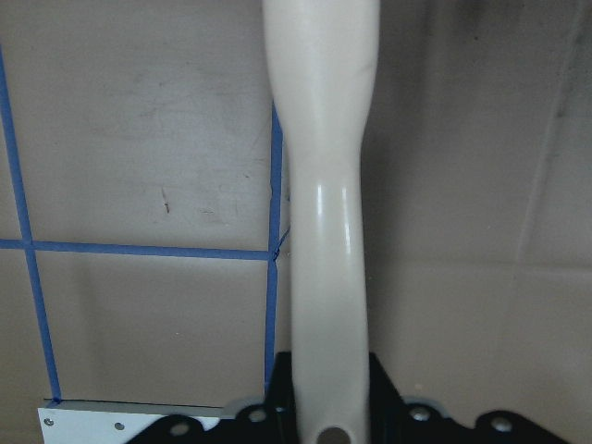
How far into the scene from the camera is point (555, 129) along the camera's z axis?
0.376 m

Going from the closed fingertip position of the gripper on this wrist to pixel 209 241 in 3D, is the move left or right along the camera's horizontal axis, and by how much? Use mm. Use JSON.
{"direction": "left", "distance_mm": 99}

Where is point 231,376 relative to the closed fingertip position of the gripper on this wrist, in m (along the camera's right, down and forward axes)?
(-0.085, 0.110, 0.310)

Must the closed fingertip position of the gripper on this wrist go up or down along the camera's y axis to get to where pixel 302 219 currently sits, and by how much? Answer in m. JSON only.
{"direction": "up", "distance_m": 0.059}

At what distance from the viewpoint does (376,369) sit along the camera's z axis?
0.465 feet

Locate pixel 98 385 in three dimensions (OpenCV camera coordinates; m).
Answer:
(-0.222, 0.179, 0.476)

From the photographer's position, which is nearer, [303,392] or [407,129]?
[303,392]

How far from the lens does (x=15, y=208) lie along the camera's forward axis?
1.335 ft

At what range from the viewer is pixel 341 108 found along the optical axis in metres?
0.137

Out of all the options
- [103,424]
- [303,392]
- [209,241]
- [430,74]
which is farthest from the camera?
[103,424]

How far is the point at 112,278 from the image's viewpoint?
43.1cm

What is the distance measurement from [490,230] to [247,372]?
0.290m

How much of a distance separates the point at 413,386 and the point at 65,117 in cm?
43.8

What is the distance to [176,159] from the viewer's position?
390 millimetres

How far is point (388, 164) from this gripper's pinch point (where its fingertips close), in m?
0.257

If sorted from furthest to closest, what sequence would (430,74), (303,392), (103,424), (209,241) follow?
(103,424) > (209,241) > (430,74) > (303,392)

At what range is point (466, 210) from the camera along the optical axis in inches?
15.70

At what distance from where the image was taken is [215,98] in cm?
37.2

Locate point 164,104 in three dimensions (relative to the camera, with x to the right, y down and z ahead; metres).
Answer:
(-0.117, -0.104, 0.374)

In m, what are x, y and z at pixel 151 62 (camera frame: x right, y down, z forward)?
(-0.124, -0.137, 0.362)

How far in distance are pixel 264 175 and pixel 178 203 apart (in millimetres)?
86

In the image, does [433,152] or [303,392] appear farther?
[433,152]

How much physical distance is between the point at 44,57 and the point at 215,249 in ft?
0.724

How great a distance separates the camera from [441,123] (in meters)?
0.372

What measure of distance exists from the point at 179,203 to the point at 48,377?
260mm

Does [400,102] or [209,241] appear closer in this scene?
[400,102]

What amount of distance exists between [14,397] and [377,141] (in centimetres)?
48.5
